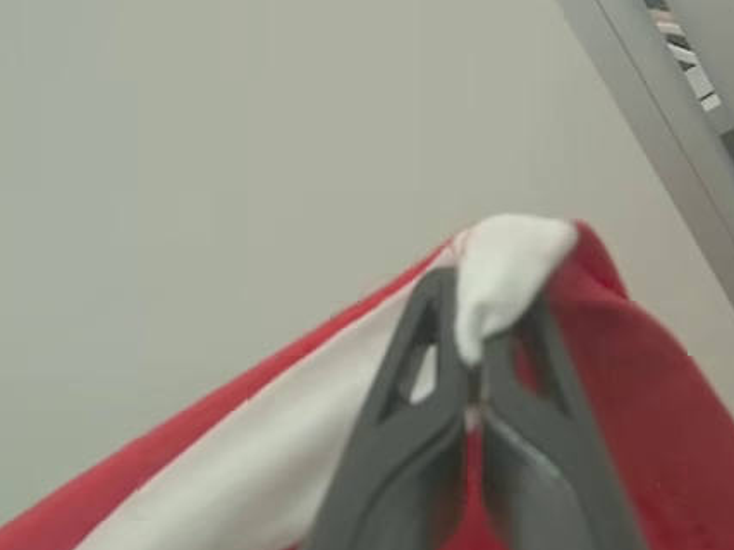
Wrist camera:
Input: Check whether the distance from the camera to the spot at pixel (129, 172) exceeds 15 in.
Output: yep
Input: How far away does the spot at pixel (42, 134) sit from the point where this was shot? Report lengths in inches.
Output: 22.3 in
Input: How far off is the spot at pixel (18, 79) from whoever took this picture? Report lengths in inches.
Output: 21.7 in
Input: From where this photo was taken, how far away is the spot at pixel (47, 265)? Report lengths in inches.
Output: 24.3 in
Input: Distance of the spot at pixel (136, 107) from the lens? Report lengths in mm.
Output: 524 mm
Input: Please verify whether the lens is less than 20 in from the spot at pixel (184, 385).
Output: nope
